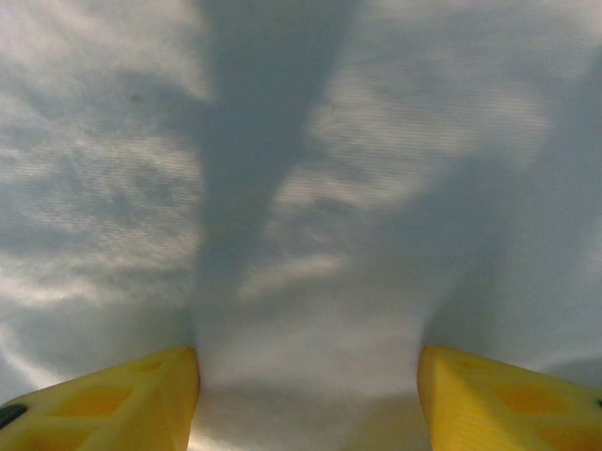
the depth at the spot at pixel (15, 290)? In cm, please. 9.1 centimeters
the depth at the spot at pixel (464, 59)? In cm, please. 7.4 centimeters
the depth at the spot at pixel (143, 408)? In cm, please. 6.5 centimeters
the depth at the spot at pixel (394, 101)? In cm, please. 7.6 centimeters
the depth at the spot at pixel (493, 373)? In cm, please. 7.4 centimeters
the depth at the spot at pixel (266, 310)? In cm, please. 9.3 centimeters
